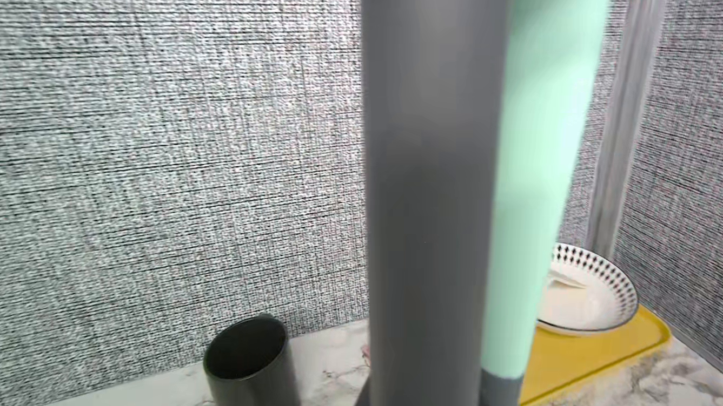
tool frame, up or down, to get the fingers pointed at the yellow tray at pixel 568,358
down
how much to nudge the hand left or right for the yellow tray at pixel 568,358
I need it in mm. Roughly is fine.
right by 186 millimeters
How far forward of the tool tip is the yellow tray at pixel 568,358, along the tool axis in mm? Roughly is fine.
242 millimeters
